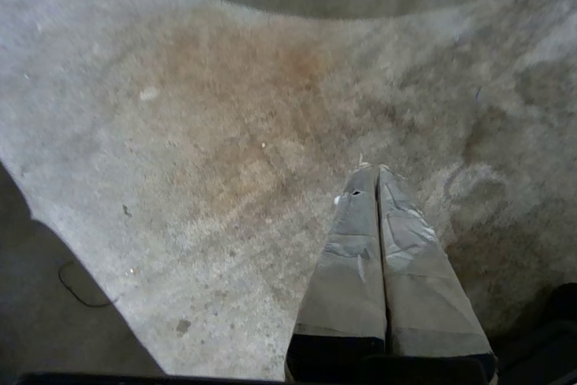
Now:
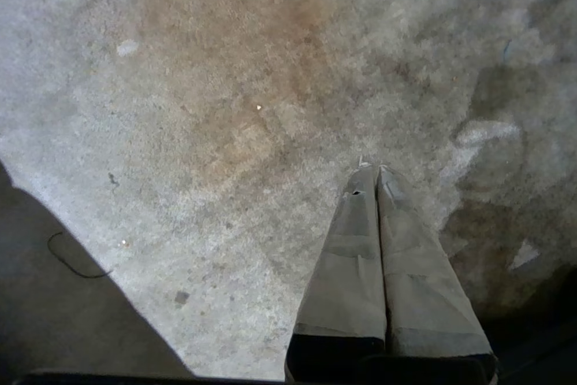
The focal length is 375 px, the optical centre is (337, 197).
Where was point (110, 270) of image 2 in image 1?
[115, 299]
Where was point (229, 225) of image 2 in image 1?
[232, 253]
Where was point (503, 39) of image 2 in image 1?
[474, 86]
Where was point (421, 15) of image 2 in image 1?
[404, 67]
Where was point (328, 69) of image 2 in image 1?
[325, 111]
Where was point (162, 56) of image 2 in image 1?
[179, 101]
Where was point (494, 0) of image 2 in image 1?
[465, 55]
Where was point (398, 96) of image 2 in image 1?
[386, 134]
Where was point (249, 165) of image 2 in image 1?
[253, 196]
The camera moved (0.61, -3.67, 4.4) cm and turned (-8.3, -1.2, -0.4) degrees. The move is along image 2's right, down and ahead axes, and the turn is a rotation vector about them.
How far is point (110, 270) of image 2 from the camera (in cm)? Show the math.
In image 1: (115, 299)
Lens distortion: small
With the camera's turn undone = (115, 299) rotated by (8.3, 1.2, 0.4) degrees = (131, 240)
Parallax in y = 240 − 270 = -30 px
Pixels from centre = 240 − 197 = 43 px
Depth = (focal length × move down − pixels from centre × move ahead) ÷ parallax = (375 × (-3.67) − 43 × 4.4) ÷ (-30) = (-1376.25 − 189.2) ÷ (-30) = -1565.45 ÷ (-30) = 52.2 cm
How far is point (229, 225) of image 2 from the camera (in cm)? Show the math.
In image 1: (232, 253)
Lens distortion: small
With the camera's turn undone = (232, 253) rotated by (8.3, 1.2, 0.4) degrees = (241, 197)
Parallax in y = 197 − 225 = -28 px
Pixels from centre = 197 − 197 = 0 px
Depth = (focal length × move down − pixels from centre × move ahead) ÷ parallax = (375 × (-3.67) − 0 × 4.4) ÷ (-28) = (-1376.25 − 0) ÷ (-28) = -1376.25 ÷ (-28) = 49.2 cm
